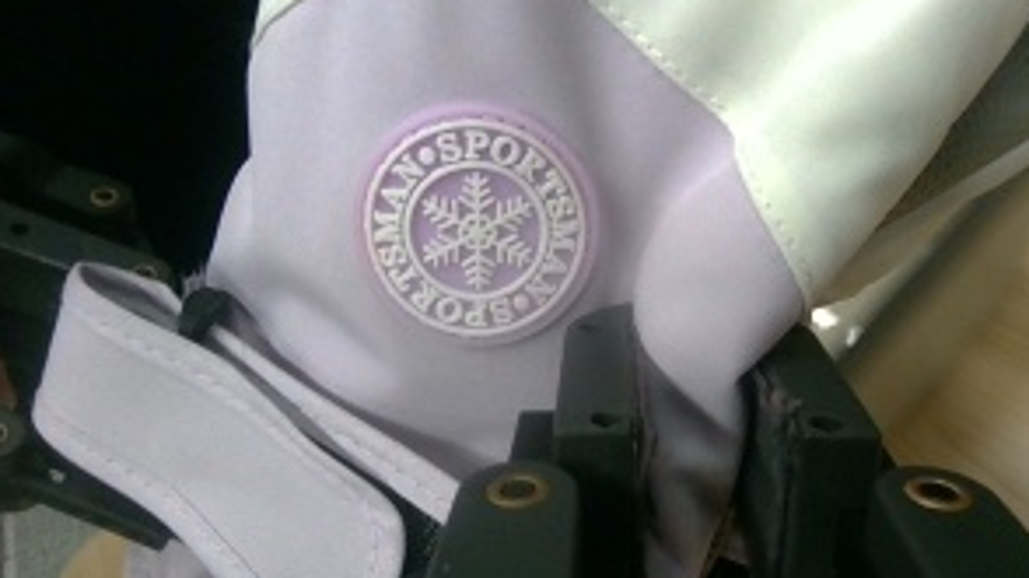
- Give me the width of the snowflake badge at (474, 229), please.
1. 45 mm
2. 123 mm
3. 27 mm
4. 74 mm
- 3.
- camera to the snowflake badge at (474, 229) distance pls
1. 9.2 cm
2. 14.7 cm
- 1.
